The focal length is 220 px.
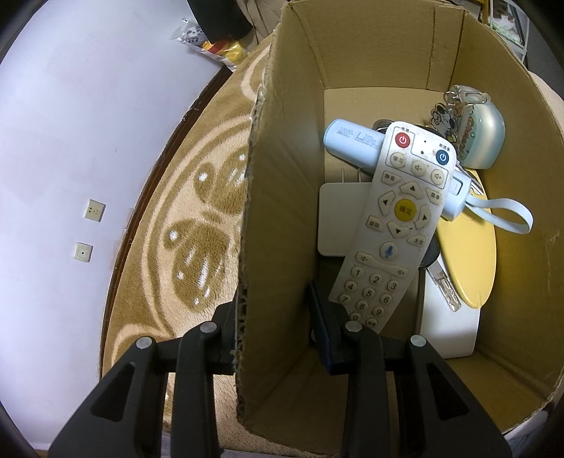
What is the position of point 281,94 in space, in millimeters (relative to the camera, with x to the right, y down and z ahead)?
(1, -61, 84)

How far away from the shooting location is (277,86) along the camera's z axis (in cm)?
8.0

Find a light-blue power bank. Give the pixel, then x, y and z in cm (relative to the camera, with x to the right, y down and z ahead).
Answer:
(353, 144), at (5.0, -5.8, 13.4)

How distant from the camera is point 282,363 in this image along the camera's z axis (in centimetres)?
8.9

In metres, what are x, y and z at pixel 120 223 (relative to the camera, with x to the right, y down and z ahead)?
(-0.758, -0.030, 0.840)

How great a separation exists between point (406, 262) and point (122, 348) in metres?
0.376

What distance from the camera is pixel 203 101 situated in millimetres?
937

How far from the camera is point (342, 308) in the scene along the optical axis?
3.59 inches

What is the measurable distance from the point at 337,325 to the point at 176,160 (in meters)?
0.296

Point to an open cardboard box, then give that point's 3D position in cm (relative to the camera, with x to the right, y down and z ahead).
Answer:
(279, 218), at (0.0, -0.4, 8.4)

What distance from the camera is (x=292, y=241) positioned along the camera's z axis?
0.322 feet

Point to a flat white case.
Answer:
[335,218]

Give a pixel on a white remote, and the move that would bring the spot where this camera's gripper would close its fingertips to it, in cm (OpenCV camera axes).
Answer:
[395,226], offset (5.9, -3.7, -3.1)

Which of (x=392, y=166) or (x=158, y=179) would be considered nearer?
(x=392, y=166)

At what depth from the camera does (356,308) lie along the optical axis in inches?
4.52

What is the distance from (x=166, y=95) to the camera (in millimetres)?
764

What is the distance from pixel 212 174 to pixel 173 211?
0.069 m

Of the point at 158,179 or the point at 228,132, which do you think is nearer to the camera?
the point at 228,132

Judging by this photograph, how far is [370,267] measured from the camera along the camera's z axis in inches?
4.28

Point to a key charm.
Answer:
[444,122]

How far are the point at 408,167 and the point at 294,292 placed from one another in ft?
0.275

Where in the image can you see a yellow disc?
(469, 254)

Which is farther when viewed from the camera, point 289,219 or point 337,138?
point 337,138
